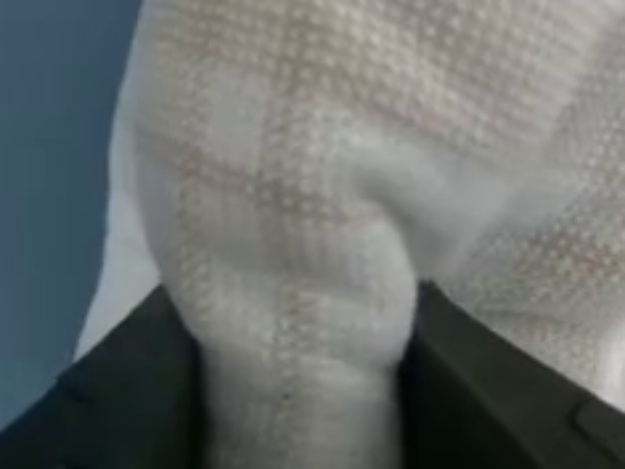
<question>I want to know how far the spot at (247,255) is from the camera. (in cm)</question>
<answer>Somewhere near 9.0 cm.</answer>
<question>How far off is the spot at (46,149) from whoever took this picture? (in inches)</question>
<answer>Around 4.8 in.</answer>
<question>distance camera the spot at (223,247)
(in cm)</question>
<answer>Around 9.0 cm.</answer>
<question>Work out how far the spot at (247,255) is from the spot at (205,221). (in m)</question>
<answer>Close to 0.006 m.</answer>
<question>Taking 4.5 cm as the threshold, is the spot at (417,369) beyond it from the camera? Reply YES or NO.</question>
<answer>YES</answer>
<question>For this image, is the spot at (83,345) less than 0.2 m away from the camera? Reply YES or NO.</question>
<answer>YES</answer>
